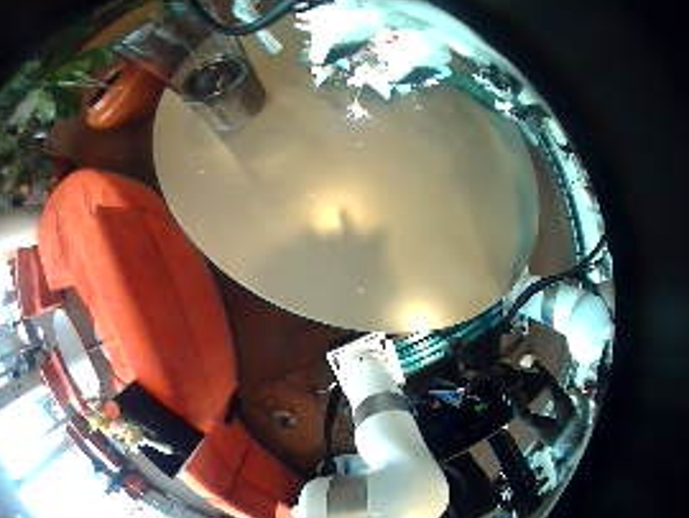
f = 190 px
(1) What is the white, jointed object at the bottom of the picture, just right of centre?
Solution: A robot arm
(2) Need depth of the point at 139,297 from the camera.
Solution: 38.1 cm
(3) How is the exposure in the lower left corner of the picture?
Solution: Overexposed, very bright
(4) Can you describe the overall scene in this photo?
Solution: A round fisheye view shows a pale, rounded tabletop with a clear container and some white material near its far edge. Orange-red seating is on the left, and a white robot arm and cables are at the bottom and right. The corners on the right are black, outside the lens circle.
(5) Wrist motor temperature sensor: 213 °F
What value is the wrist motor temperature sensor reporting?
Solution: 213 °F
